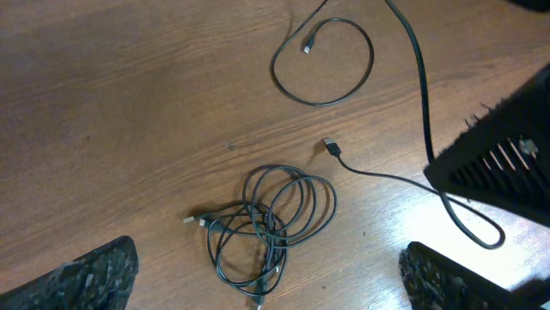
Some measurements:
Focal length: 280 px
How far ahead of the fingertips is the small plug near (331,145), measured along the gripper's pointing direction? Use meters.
Roughly 0.282 meters ahead of the tips.
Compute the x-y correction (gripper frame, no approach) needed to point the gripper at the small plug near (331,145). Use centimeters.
Go 7.7 centimeters to the right and 8.6 centimeters down.
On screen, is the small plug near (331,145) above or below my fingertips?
In the picture, the small plug near (331,145) is above the fingertips.
